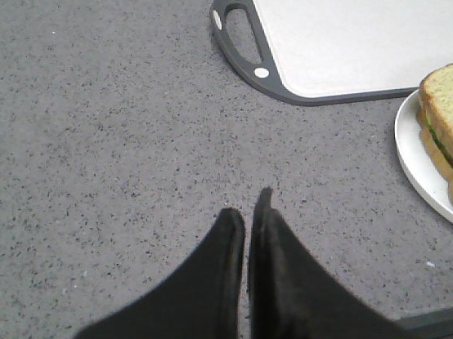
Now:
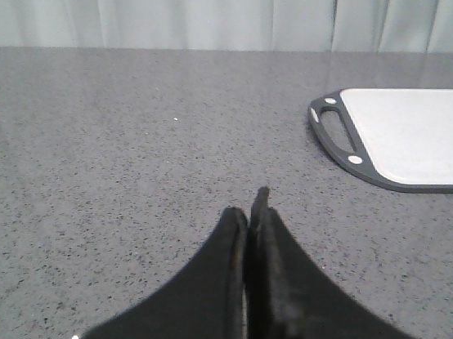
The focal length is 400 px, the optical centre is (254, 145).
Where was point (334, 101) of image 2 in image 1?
out of view
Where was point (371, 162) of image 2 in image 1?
[278, 74]
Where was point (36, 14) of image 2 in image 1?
out of view
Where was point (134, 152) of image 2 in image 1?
[5, 84]
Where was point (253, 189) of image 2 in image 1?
[150, 120]
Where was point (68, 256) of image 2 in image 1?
out of view
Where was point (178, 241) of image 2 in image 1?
[68, 194]
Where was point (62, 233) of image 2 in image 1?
out of view
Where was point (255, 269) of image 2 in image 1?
on the gripper
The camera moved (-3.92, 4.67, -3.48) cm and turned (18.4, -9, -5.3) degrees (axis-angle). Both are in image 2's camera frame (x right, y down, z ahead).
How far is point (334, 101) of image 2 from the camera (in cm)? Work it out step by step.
Match in image 1: out of view, so can't triangulate
Estimated depth ≈ 57.3 cm
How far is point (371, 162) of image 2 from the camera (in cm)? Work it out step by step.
Match in image 1: (278, 74)
Lens distortion: small
Without the rotation = (278, 74) rotated by (-18.4, 9, 5.3) degrees = (343, 209)
Disparity in y = 209 − 162 = 47 px
Pixels from centre = 209 − 145 = 64 px
Depth = (focal length × move down − pixels from centre × move ahead) / disparity = (400 × 4.67 − 64 × (-3.48)) / 47 = (1868 − (-222.72)) / 47 = 2090.72 / 47 = 44.5 cm
